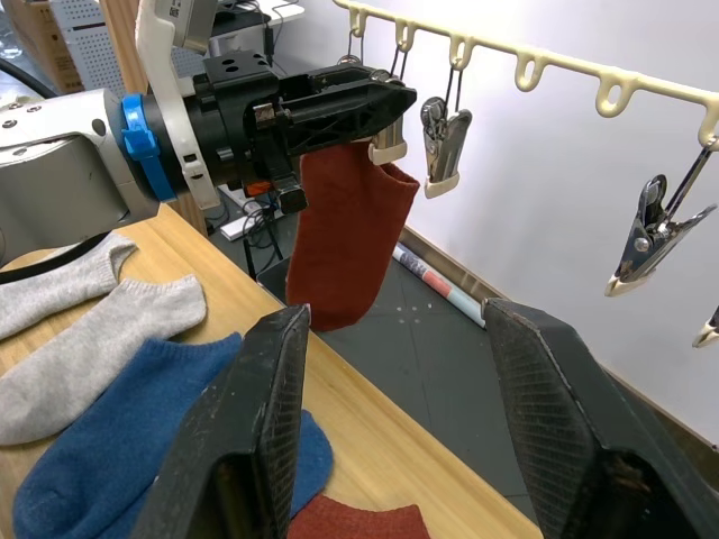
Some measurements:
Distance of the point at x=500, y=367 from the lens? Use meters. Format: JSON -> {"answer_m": 0.094}
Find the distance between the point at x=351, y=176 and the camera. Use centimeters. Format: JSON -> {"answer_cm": 30.7}
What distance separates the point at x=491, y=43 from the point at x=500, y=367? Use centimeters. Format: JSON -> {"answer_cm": 16.4}
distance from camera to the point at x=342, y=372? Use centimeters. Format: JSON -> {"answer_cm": 36.7}
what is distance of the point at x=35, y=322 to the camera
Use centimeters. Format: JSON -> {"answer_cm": 38.6}
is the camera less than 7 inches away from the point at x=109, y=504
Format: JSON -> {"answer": false}
